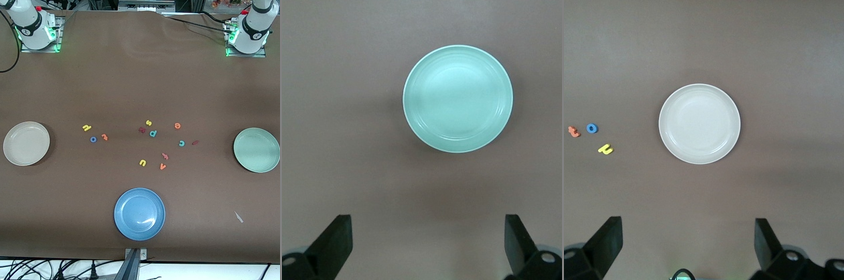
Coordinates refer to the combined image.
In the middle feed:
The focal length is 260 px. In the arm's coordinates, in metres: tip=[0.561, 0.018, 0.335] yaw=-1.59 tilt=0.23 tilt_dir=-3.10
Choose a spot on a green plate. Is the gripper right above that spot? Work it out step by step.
Green plate: at (458, 98)
Spot straight below the gripper: (437, 99)
Gap right in the image ~ 0.040 m
Gap up in the image ~ 0.001 m
Image right, in the arm's axes = (cos(yaw), sin(yaw)) = (cos(-1.59), sin(-1.59)) = (-0.019, -1.000)
Image up, in the arm's axes = (-sin(yaw), cos(yaw)) = (1.000, -0.019)
Move = gap right * image right + gap up * image up = 0.040 * (-0.019, -1.000) + 0.001 * (1.000, -0.019) = (0.000, -0.040) m
Target = tip + move = (0.561, 0.018) + (0.000, -0.040) = (0.561, -0.022) m
Length of the move = sqrt(0.000**2 + (-0.040)**2) = 0.040 m
Lined up (within 0.02 m)? 0.040 >= 0.02, so no
